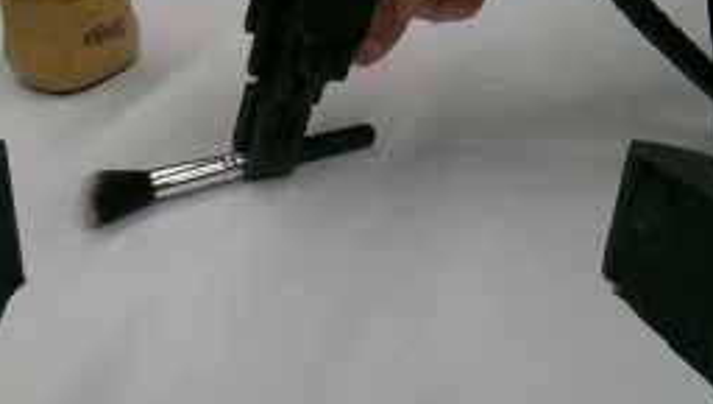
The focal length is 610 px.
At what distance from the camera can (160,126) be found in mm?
323

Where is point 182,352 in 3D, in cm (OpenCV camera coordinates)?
(-6.2, 5.3, 21.2)

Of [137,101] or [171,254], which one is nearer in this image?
[171,254]

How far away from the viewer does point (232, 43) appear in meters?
0.414

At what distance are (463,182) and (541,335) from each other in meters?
0.093

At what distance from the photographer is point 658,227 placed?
0.090 metres

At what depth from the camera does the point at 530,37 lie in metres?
0.451

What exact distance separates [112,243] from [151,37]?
21.6 cm

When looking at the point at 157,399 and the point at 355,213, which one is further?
the point at 355,213

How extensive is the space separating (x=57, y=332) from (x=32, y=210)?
0.255 ft

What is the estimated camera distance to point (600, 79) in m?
0.404

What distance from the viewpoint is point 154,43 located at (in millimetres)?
407

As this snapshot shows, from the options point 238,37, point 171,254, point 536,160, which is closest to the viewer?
point 171,254

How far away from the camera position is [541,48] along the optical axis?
1.426 feet

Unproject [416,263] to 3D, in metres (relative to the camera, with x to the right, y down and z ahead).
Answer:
(0.024, 0.025, 0.258)

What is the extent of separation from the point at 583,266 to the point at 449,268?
0.182ft

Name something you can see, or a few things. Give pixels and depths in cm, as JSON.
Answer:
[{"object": "brush", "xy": [218, 171], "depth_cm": 28.1}]

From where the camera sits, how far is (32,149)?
29.8 centimetres
